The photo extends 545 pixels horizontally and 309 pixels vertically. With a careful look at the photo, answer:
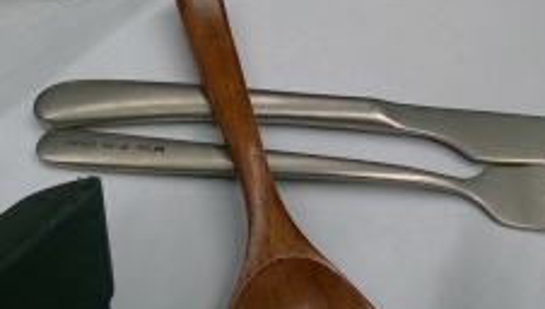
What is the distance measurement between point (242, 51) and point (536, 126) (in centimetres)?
10.6

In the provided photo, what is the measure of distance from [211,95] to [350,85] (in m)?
0.051

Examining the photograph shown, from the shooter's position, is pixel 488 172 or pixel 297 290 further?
pixel 488 172

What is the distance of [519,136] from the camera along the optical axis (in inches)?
6.55

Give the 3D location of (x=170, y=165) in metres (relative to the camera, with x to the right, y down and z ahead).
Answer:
(-0.029, 0.003, 0.156)

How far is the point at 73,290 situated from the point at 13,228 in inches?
0.49

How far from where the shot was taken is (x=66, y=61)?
188 millimetres

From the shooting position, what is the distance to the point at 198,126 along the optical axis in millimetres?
170

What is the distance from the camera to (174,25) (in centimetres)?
20.1

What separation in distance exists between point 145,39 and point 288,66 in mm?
53

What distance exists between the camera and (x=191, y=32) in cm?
17.9

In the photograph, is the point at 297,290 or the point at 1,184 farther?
the point at 1,184

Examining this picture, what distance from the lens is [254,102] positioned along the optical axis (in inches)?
6.71

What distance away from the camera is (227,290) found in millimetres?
136

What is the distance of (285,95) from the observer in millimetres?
173

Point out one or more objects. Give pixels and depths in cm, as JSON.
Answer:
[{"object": "steel knife", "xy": [374, 119], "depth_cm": 16.8}, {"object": "steel fork", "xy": [387, 179], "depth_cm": 15.4}]

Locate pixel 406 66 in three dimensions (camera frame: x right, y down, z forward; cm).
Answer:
(5.0, -3.3, 19.1)
